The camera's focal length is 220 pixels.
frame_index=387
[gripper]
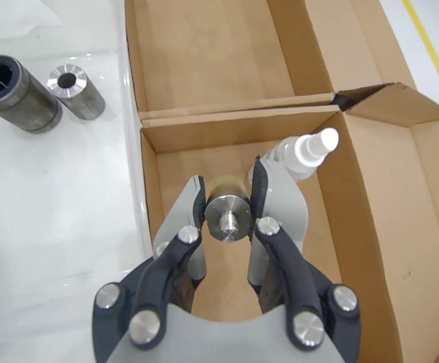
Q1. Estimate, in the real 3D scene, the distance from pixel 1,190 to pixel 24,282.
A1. ~10.2 cm.

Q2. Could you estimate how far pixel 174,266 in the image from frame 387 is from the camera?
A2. ~7.9 cm.

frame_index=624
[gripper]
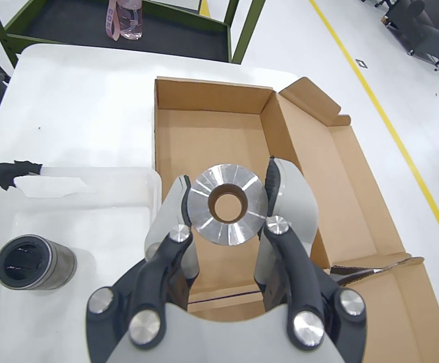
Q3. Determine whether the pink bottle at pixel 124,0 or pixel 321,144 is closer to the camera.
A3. Pixel 321,144.

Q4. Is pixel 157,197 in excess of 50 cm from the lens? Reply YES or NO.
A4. NO.

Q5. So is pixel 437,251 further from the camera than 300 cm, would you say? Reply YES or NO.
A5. NO.

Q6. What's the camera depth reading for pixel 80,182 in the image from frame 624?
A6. ~25.4 cm.

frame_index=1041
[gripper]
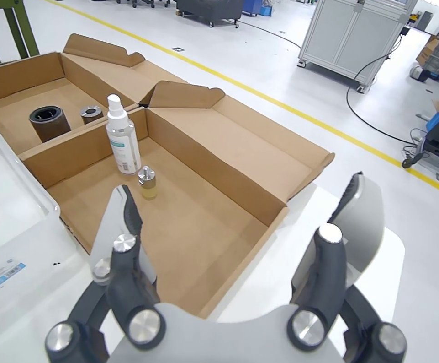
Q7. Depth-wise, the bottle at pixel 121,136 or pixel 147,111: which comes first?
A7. The bottle at pixel 121,136.

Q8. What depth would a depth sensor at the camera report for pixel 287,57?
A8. ~287.9 cm.

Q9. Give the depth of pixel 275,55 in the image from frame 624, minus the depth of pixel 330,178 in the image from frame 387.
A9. 132.2 cm.

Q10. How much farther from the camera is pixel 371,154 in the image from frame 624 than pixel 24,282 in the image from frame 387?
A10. 114.9 cm.

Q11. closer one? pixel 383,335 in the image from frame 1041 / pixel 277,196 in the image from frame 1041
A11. Pixel 383,335 in the image from frame 1041.

